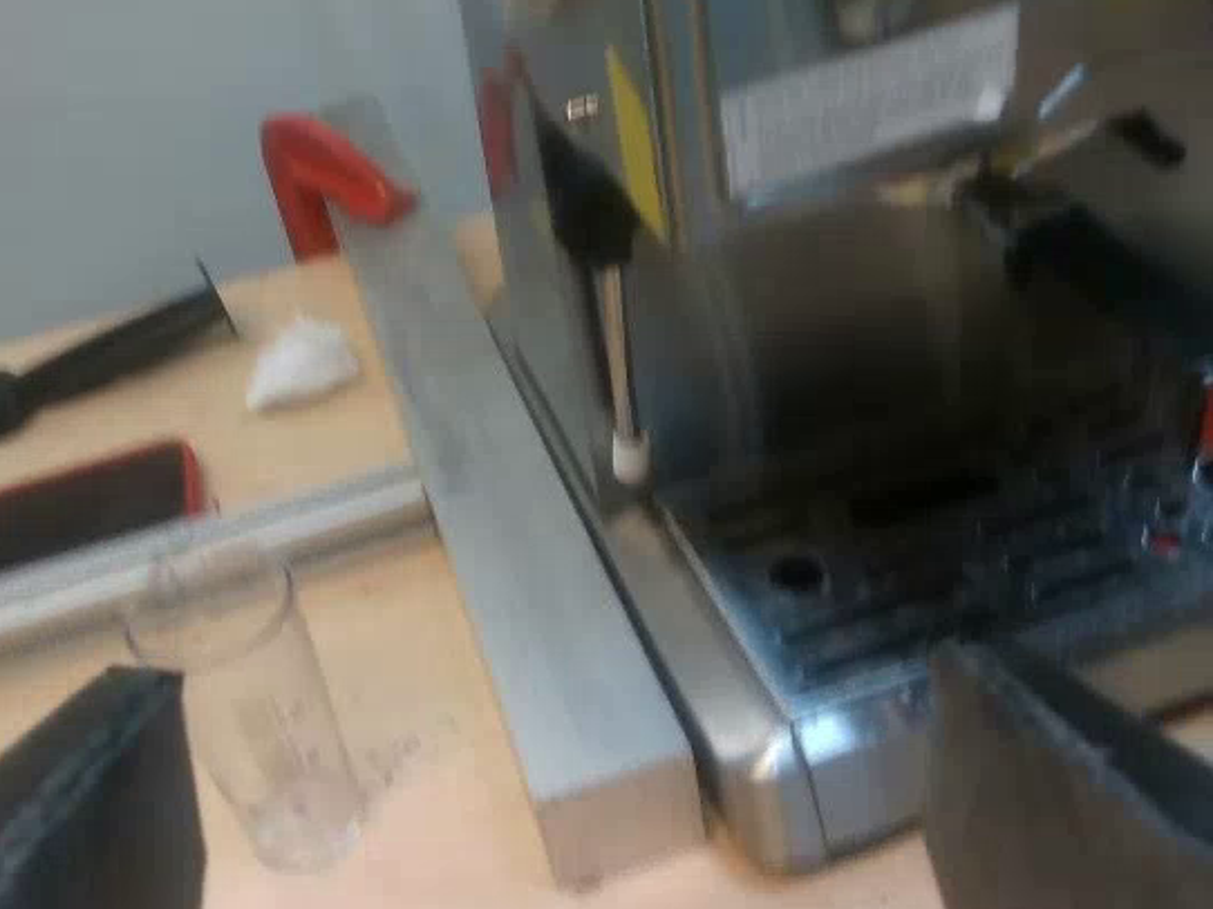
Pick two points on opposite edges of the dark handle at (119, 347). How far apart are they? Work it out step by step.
Physical span ~ 11.2 cm
Edges: (23, 396), (219, 298)
Apparent span = sqrt((219 - 23)**2 + (396 - 298)**2) = 219 px
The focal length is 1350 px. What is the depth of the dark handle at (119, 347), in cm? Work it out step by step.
Distance = focal length * physical span / apparent span = 1350 * 11.2 / 219 = 69.0 cm
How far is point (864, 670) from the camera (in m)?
0.421
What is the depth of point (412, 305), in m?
0.647
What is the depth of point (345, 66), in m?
1.004
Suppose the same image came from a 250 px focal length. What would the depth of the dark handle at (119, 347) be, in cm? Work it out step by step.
Distance = focal length * physical span / apparent span = 250 * 11.2 / 219 = 12.8 cm
